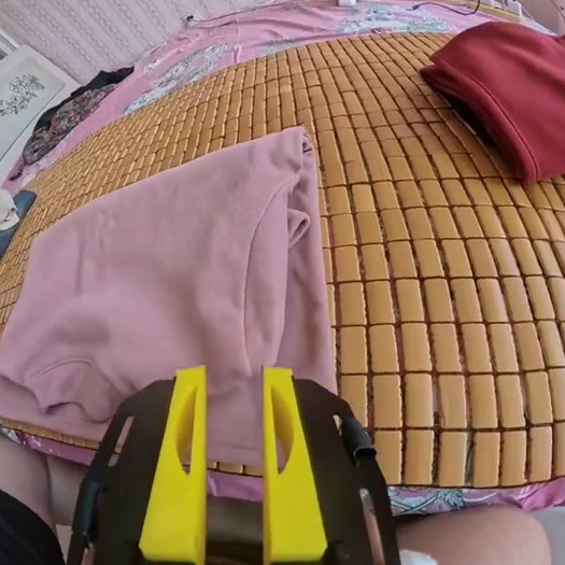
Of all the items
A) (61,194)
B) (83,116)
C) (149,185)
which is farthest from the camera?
(83,116)

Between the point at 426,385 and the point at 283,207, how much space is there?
0.605ft

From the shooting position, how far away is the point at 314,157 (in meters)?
0.329

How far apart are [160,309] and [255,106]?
15.68 inches

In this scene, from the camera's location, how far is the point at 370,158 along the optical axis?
12.99 inches

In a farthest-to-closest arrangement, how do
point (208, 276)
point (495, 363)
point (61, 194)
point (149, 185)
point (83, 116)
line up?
point (83, 116), point (61, 194), point (149, 185), point (208, 276), point (495, 363)

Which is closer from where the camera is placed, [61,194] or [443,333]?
[443,333]

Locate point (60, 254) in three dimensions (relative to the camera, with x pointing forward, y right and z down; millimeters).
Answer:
(361, -308, -59)

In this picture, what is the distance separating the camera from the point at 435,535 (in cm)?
14.8

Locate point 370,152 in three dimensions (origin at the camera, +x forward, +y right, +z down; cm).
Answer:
(33.7, 10.2, -15.2)

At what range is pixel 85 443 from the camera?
237 mm

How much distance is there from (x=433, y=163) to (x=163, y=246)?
300 millimetres

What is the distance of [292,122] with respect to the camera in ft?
1.381

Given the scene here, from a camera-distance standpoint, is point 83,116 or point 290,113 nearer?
point 290,113

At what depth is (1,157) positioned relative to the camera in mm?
1007

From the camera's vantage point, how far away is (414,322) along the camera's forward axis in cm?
22.2

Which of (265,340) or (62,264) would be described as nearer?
(265,340)

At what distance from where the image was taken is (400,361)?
209 millimetres

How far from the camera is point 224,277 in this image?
24.5cm

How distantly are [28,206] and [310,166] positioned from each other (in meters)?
0.805

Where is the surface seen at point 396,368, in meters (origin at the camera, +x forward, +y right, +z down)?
(0.206, 0.084, 0.058)

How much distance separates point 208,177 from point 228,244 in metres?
0.096

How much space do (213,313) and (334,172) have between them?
0.206 m
